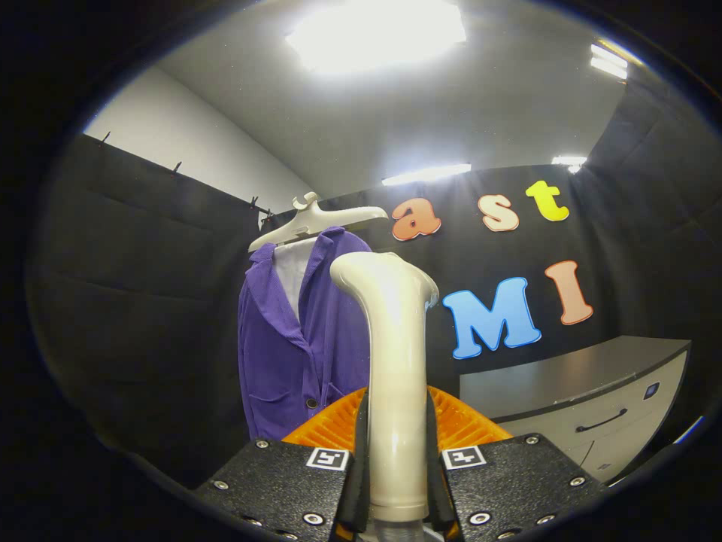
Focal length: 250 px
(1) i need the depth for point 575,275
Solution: 72 centimetres
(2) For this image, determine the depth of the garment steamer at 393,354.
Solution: 12 centimetres
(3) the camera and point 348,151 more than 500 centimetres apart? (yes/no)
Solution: No
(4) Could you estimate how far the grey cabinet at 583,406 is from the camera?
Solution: 21 centimetres
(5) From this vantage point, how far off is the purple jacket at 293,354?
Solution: 44 centimetres
